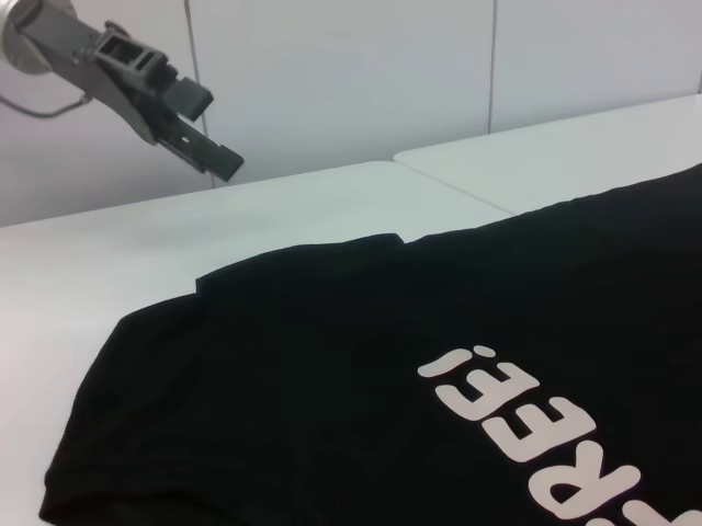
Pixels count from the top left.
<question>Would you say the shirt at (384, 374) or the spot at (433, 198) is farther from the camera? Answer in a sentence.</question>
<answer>As for the shirt at (384, 374) and the spot at (433, 198), the farther away is the spot at (433, 198).</answer>
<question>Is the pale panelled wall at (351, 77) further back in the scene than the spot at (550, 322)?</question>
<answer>yes</answer>
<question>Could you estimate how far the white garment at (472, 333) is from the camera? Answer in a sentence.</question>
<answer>I can't answer that: there isn't a white garment in the photo.</answer>
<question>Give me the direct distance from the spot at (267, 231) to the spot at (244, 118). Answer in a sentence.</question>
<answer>The spot at (267, 231) and the spot at (244, 118) are 8in apart.</answer>
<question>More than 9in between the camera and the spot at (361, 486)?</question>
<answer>yes</answer>
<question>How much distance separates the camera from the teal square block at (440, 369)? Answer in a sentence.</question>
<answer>I can't answer that: there isn't a teal square block in the photo.</answer>
